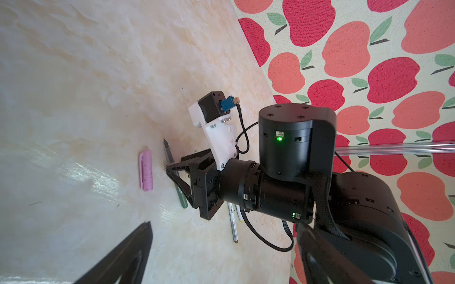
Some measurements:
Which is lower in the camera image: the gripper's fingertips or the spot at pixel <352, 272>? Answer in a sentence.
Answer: In the camera image, the spot at pixel <352, 272> appears lower than the gripper's fingertips.
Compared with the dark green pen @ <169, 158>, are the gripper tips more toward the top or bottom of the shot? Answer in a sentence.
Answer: The gripper tips are closer to the bottom edge than the dark green pen @ <169, 158>.
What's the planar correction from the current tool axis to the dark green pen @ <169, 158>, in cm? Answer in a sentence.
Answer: To line the gripper up with the dark green pen @ <169, 158> in its own frame, it should move 9.2 cm left and 6.6 cm down.
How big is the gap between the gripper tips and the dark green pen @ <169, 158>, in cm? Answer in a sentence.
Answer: From the end effector fingertips to the dark green pen @ <169, 158> it is 20.9 cm.
